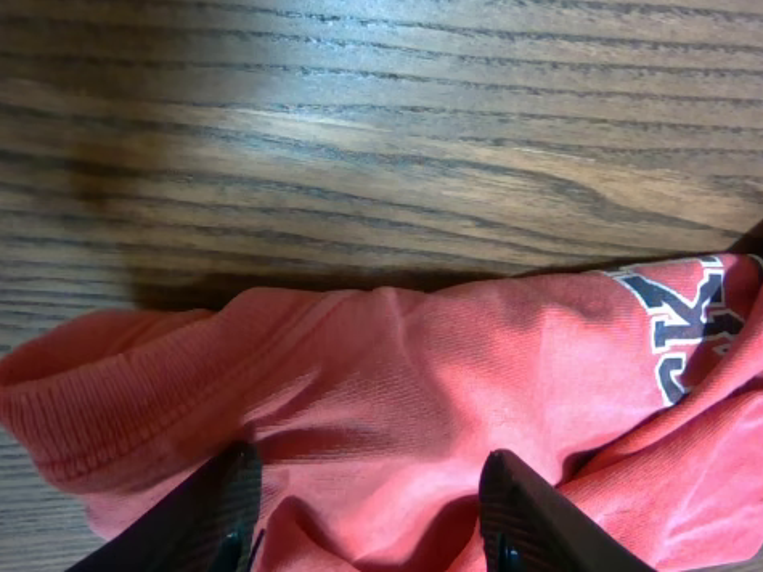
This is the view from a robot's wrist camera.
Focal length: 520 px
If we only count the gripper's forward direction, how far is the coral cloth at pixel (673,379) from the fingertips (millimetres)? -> 48
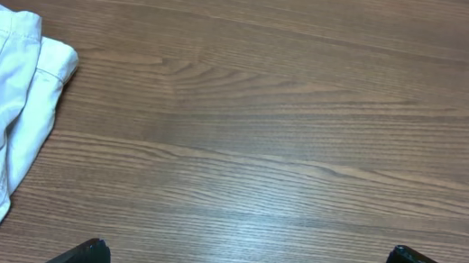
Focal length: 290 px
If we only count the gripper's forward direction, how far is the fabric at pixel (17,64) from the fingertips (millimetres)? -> 230
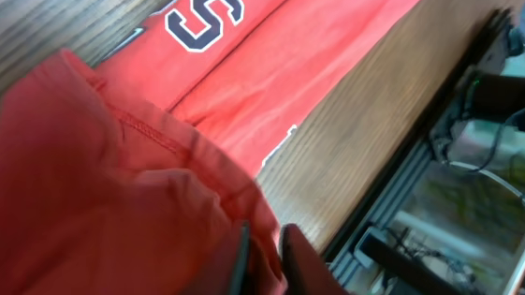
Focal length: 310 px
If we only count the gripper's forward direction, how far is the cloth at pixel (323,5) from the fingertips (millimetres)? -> 195
